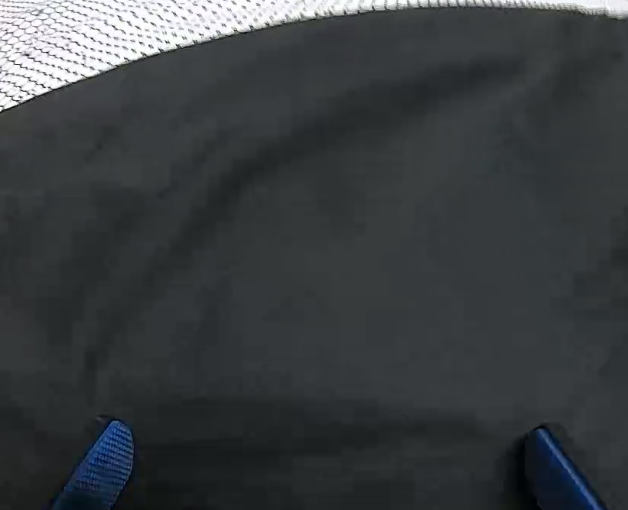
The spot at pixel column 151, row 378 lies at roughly 0.119 metres from the camera.
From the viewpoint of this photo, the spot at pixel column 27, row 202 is 0.148 metres away.
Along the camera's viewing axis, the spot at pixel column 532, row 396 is 0.120 metres out.
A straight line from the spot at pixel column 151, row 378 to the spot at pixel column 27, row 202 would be 0.085 metres long.
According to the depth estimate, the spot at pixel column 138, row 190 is 0.151 metres from the camera.
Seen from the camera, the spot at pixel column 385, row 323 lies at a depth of 0.131 metres.
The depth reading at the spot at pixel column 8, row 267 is 0.133 metres.
